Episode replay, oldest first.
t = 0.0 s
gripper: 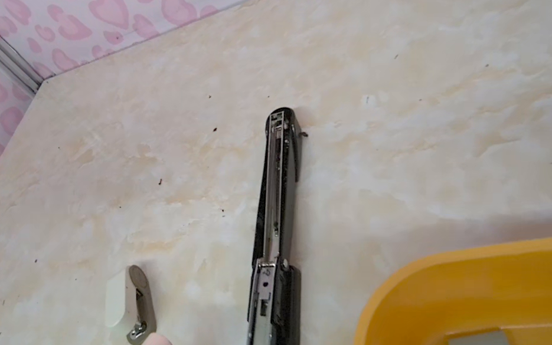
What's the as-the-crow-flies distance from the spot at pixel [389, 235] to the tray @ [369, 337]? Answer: approximately 106 mm
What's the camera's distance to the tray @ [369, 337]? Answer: approximately 204 mm
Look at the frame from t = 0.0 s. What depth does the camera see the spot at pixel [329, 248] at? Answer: approximately 309 mm
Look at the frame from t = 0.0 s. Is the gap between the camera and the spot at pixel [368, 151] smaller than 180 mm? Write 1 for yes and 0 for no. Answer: 0
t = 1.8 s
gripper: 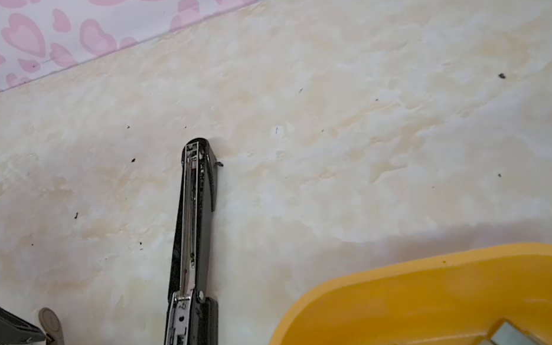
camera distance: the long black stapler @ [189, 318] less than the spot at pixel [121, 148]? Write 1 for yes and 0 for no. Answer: 1
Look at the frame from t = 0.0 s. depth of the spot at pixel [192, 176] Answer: approximately 412 mm
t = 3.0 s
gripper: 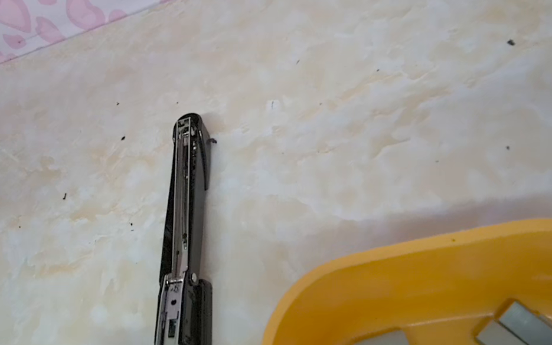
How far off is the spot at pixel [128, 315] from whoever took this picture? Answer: approximately 281 mm
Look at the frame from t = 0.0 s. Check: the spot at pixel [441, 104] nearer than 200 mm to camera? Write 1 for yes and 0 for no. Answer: 0
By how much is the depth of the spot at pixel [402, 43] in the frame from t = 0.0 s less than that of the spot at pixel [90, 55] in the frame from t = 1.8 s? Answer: 213 mm
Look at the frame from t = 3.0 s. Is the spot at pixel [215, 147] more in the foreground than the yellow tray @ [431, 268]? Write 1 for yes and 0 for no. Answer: 0
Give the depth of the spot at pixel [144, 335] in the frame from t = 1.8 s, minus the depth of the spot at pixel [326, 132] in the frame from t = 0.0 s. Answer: -83 mm
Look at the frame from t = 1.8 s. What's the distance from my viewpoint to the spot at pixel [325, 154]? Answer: approximately 344 mm
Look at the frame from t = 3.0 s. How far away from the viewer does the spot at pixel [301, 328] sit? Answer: approximately 203 mm
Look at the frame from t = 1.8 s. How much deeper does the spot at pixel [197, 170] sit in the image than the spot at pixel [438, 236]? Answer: approximately 53 mm
